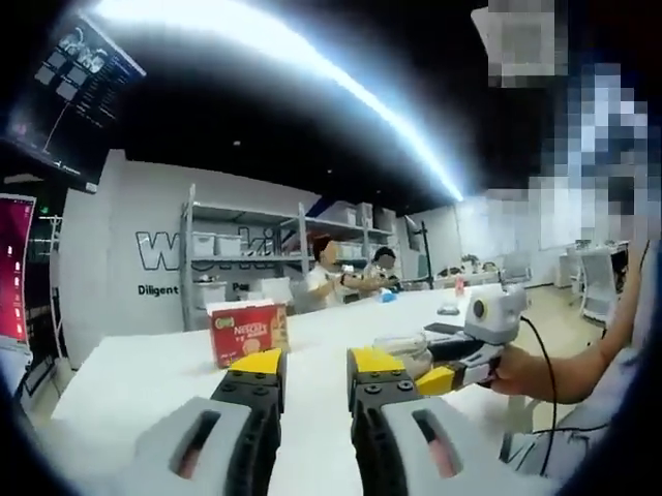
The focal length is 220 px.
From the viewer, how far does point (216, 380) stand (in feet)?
1.19
